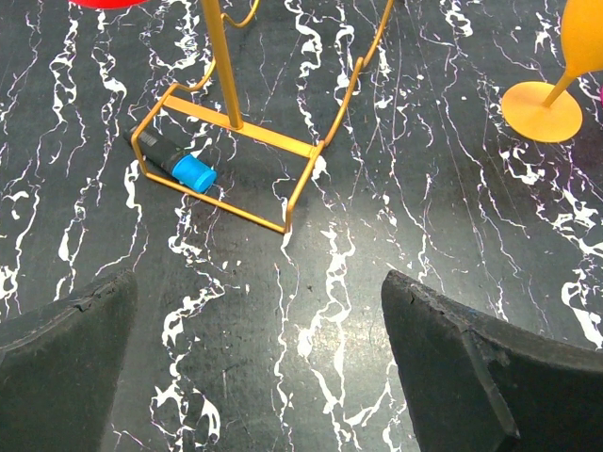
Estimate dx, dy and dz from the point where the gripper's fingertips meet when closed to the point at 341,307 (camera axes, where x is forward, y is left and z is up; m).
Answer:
(0.182, -0.047, -0.046)

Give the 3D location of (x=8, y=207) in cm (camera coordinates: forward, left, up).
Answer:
(35.7, 27.6, 1.7)

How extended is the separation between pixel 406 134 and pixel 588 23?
5.98 inches

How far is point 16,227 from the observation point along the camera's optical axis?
0.349 meters

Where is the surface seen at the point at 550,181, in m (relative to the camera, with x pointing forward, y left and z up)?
(0.387, -0.224, 0.040)

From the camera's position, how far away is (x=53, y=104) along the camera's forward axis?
41.0cm

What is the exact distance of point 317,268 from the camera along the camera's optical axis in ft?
1.125

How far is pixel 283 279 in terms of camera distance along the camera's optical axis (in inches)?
13.31

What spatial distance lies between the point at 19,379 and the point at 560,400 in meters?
0.093

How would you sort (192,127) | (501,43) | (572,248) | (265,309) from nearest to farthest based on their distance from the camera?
1. (265,309)
2. (572,248)
3. (192,127)
4. (501,43)

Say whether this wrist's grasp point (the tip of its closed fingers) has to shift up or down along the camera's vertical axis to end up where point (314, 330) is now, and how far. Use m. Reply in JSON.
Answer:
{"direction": "down", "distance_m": 0.063}

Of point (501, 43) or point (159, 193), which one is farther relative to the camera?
point (501, 43)

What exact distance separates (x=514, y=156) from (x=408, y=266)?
15.6 centimetres

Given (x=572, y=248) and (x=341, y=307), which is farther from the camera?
(x=572, y=248)

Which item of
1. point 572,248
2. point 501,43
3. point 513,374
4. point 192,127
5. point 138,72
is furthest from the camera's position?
point 501,43

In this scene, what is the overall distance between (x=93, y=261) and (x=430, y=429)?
31.4cm

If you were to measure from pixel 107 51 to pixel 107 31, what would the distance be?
33mm

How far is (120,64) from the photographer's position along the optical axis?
435 millimetres

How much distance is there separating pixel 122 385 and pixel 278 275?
14.8 centimetres

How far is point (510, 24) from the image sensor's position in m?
0.474

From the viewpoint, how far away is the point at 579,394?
0.060m

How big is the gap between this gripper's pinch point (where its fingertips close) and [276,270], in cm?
19.4

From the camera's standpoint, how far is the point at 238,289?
1.092ft

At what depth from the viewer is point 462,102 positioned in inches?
16.68

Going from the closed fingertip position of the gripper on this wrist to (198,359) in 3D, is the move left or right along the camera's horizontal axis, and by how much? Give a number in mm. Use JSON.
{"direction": "left", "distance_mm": 64}

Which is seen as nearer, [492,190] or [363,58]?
[492,190]

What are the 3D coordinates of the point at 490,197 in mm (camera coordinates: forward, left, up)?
(378, -167, 25)
